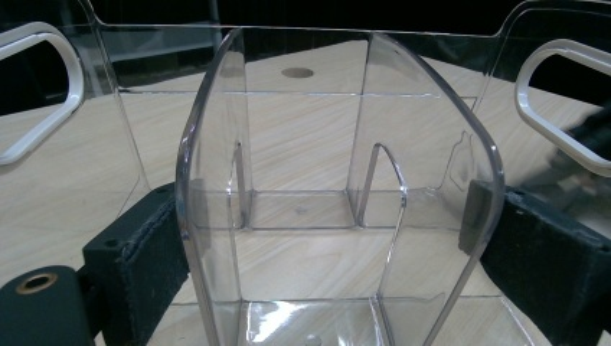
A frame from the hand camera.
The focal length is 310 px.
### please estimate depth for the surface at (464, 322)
17.0cm

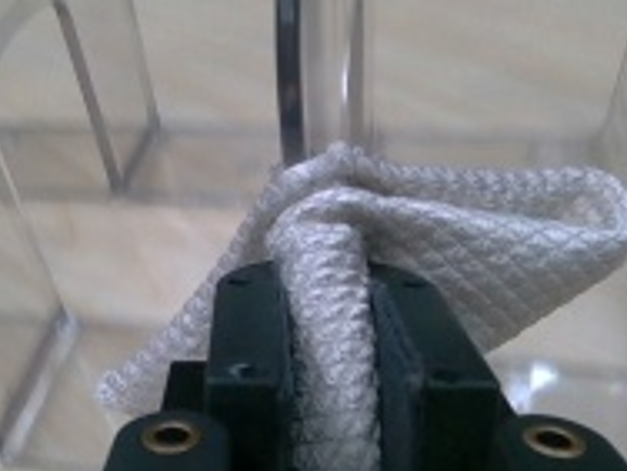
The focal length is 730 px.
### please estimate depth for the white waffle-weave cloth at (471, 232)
10.7cm

